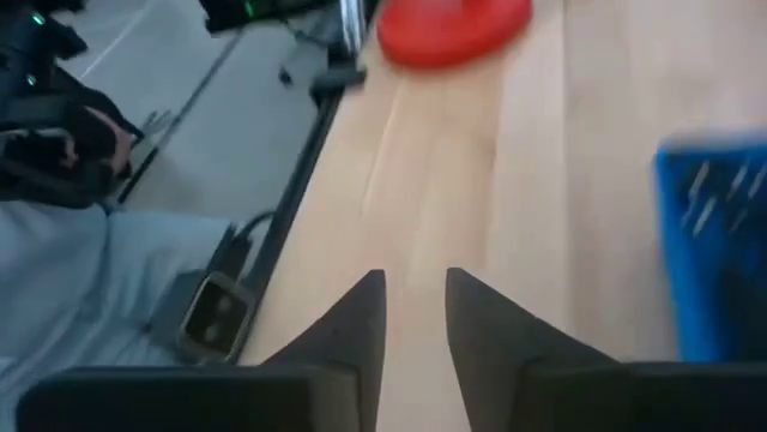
- the blue basket @ x=723, y=217 L/R: right
